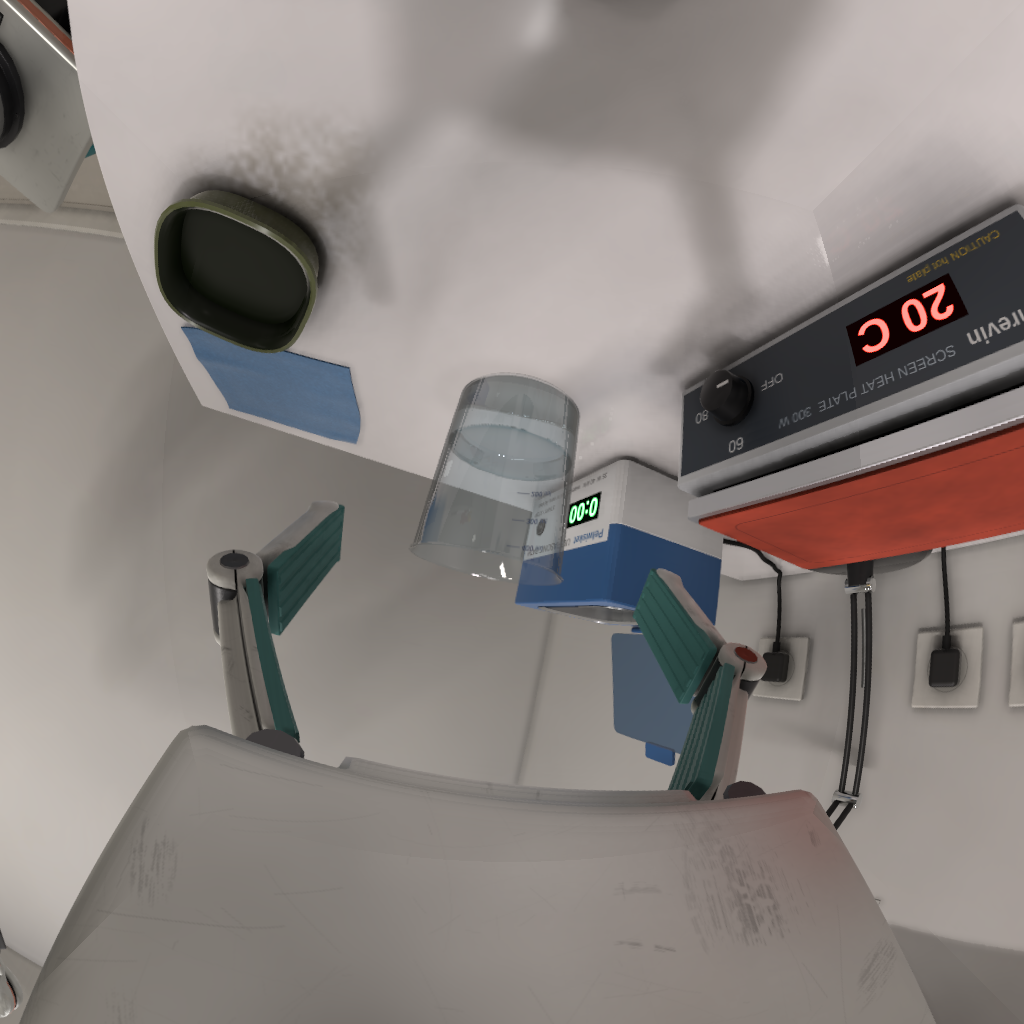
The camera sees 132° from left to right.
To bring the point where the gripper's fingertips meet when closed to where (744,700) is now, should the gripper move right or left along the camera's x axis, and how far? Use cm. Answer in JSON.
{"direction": "right", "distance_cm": 7.5}

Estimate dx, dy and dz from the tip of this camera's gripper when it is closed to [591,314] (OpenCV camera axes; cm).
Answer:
(4.3, -11.5, 1.9)

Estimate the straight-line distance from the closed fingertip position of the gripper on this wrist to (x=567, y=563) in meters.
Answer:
0.183

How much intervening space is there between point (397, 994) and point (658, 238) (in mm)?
198

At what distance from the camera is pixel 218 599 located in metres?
0.101

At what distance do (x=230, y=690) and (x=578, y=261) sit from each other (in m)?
0.185

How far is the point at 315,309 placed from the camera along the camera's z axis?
0.216 m

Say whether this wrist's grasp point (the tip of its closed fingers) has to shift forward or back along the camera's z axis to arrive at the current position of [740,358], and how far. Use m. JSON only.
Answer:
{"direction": "forward", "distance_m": 0.020}

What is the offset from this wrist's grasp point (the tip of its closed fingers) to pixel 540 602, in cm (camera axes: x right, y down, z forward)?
(3.0, 5.3, 19.9)

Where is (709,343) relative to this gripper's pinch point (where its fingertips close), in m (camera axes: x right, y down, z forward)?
(0.100, -0.104, 0.017)

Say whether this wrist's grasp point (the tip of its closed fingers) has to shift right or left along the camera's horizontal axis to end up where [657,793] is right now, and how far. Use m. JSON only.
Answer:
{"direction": "right", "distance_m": 0.029}

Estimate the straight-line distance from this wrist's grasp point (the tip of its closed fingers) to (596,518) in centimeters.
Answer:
16.9

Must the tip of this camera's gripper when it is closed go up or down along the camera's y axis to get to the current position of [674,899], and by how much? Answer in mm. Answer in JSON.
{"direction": "down", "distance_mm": 20}

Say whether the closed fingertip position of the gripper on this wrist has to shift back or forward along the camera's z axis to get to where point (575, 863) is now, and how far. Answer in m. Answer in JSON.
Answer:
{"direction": "back", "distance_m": 0.132}

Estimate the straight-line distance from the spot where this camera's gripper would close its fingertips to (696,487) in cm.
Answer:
10.8

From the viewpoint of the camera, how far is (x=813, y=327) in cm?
14.3

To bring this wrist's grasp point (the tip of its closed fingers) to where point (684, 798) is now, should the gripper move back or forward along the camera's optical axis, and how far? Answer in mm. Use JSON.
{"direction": "back", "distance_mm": 115}

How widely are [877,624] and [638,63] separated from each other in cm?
57.1

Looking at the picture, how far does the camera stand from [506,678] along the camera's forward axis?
3.545 ft

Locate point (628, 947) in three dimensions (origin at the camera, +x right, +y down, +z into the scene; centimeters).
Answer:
(1.2, 4.4, 2.8)
